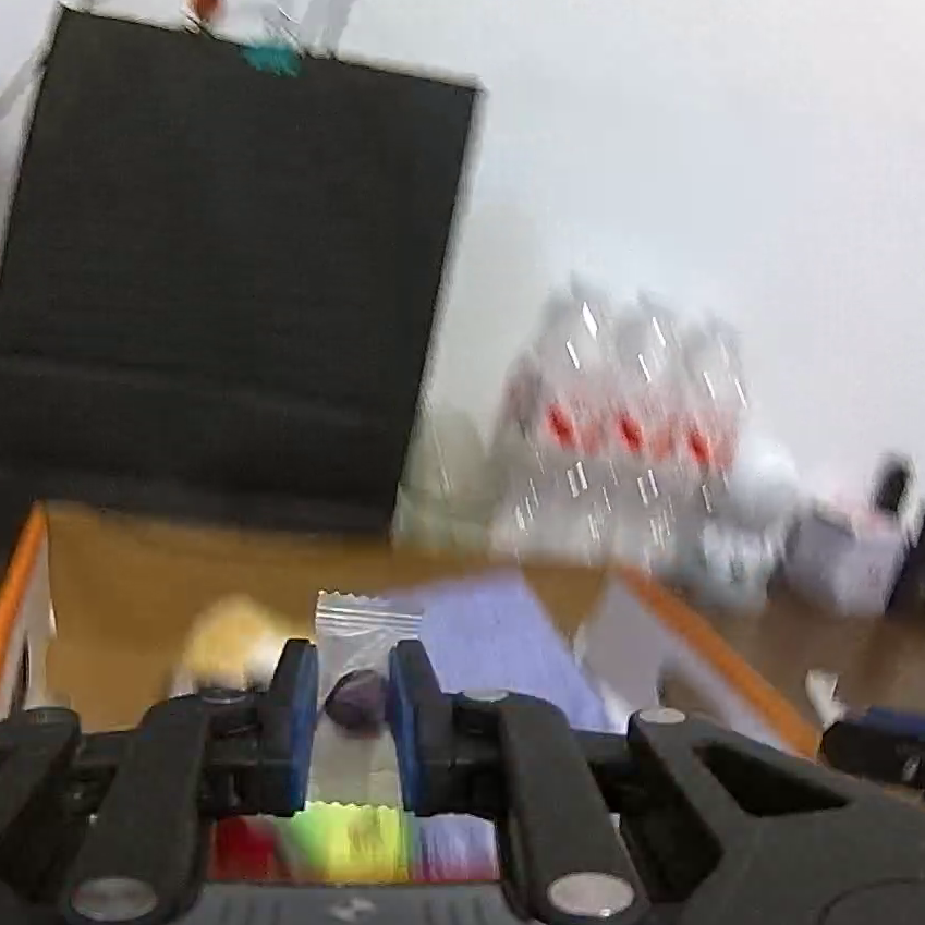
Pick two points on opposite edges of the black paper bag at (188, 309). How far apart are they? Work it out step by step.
True size ~ 24.4 cm
Opposite edges: (0, 274), (425, 355)
Size in pixels = sqrt((425 - 0)**2 + (355 - 274)**2) = 433 px
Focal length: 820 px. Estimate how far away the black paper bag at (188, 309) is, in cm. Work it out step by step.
Depth = focal length * true size / size in pixels = 820 * 24.4 / 433 = 46.2 cm
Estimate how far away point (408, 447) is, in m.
0.481
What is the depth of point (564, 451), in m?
0.576
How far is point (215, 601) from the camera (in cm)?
41.0
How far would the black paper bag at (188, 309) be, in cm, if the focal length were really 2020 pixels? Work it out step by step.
Depth = focal length * true size / size in pixels = 2020 * 24.4 / 433 = 113.8 cm
